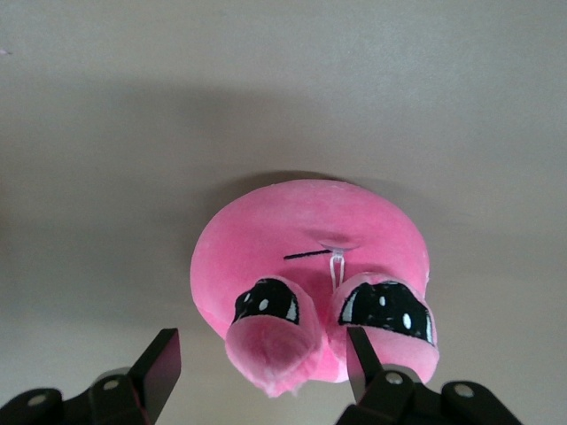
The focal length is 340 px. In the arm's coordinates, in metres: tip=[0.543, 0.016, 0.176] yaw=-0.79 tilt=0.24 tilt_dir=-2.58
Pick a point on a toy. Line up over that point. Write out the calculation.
Toy: pixel (304, 260)
Going straight down, the gripper lands at: (263, 338)
Error right in the picture ≈ 0.020 m
Error up in the picture ≈ 0.016 m
Picture right, in the arm's axes = (cos(yaw), sin(yaw)) = (cos(-0.79), sin(-0.79)) = (0.704, -0.710)
Picture up, in the arm's axes = (-sin(yaw), cos(yaw)) = (0.710, 0.704)
Move = error right × picture right + error up × picture up = 0.020 × (0.704, -0.710) + 0.016 × (0.710, 0.704) = (0.025, -0.003) m
Goal = tip + move = (0.543, 0.016) + (0.025, -0.003) = (0.568, 0.013) m
Distance to move = √(0.025² + (-0.003)²) = 0.025 m
Lined up before moving (within 0.02 m)? 0.025 ≥ 0.02, so no
